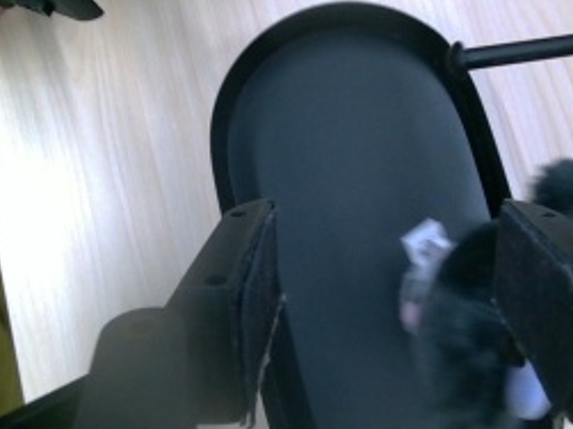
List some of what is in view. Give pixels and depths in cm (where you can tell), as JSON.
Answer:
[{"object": "plush keychain", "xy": [466, 334]}, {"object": "tray", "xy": [341, 128], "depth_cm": 30.0}]

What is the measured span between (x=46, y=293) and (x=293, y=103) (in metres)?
0.188

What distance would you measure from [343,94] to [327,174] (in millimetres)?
51

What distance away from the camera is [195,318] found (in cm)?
7.3

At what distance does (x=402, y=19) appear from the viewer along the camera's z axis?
0.902 feet

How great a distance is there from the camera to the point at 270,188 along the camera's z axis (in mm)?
303

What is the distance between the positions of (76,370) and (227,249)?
267mm

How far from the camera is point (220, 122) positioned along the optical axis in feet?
0.973

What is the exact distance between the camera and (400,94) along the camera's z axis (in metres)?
0.296

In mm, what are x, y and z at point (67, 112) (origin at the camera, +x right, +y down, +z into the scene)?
(-137, -65, 331)

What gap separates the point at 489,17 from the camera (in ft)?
0.976

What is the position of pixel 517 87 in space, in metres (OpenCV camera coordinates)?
(0.142, -0.078, 0.291)

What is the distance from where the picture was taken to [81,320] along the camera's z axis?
12.32 inches

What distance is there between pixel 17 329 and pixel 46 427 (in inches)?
11.26

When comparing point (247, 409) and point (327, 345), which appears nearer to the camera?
point (247, 409)

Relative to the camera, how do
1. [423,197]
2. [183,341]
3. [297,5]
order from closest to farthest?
1. [183,341]
2. [423,197]
3. [297,5]

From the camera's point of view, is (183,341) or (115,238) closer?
(183,341)

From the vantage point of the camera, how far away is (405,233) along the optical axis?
28.8 cm
